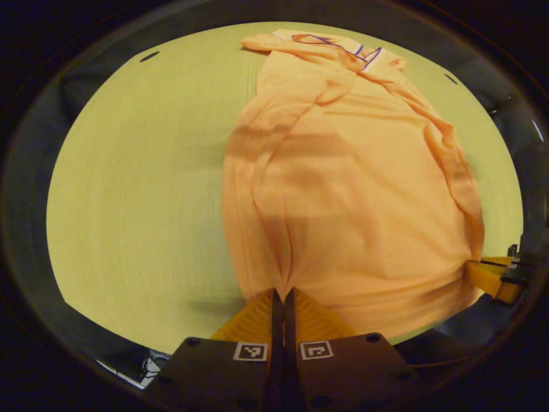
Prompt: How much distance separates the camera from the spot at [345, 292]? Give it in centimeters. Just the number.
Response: 12.3

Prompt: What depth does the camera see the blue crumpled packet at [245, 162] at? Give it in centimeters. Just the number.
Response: Not in view

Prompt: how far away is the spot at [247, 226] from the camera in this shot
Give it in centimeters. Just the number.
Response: 13.3

